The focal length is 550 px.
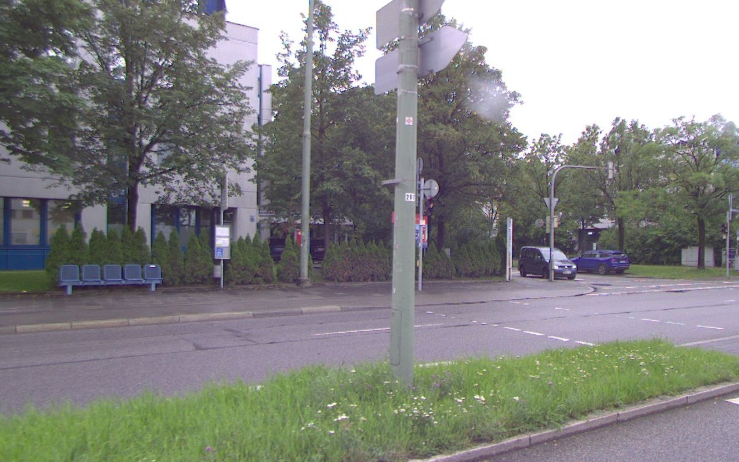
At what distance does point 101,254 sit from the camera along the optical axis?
1596 centimetres

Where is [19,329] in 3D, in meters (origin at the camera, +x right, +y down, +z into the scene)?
(-6.77, 1.82, 10.64)

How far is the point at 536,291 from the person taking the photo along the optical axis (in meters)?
19.5

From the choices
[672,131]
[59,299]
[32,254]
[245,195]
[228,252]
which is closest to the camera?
[59,299]

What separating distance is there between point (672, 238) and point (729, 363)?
47.8 m

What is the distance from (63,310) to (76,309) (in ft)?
0.91

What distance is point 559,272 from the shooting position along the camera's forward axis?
3104cm

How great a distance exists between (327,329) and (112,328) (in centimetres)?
422

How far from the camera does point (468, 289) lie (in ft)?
62.9

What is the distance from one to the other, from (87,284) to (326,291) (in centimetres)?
696

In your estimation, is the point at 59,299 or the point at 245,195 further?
the point at 245,195

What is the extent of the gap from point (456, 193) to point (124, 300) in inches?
563

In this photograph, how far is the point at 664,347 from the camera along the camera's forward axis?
6.74 metres

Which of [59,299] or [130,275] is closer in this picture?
[59,299]

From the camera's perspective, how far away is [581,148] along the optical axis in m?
42.9

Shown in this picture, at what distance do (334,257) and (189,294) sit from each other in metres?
5.99

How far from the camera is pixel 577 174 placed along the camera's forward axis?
39.9m

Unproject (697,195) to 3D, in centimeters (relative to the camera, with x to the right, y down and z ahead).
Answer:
(2143, -220, 3560)

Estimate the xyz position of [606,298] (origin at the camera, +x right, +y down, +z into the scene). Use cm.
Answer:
(728, 198, 1667)

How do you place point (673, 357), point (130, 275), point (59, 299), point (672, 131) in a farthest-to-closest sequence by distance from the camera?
point (672, 131)
point (130, 275)
point (59, 299)
point (673, 357)

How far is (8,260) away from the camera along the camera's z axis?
73.0 feet

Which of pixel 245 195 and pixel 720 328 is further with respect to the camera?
pixel 245 195

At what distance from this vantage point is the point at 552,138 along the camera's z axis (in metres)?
46.4
